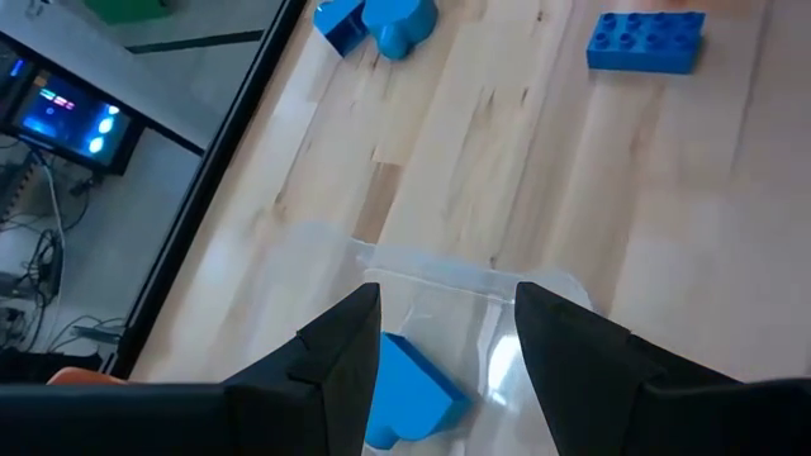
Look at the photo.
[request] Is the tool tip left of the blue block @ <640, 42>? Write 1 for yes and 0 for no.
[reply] 1
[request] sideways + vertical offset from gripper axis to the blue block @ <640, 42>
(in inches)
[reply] right by 5.6 and up by 3.2
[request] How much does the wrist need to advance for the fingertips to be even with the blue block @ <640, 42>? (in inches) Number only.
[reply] 7.9
